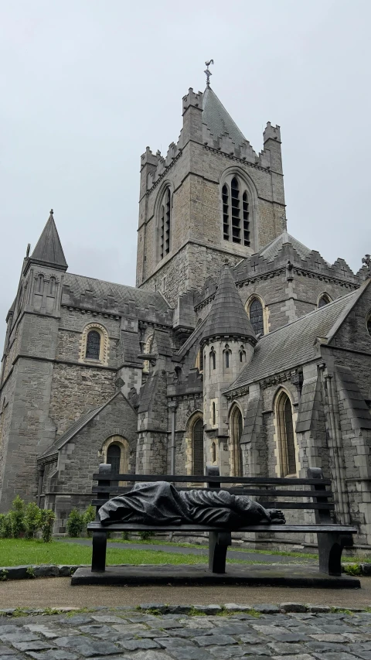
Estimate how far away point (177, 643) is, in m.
3.986
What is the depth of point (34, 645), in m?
3.779
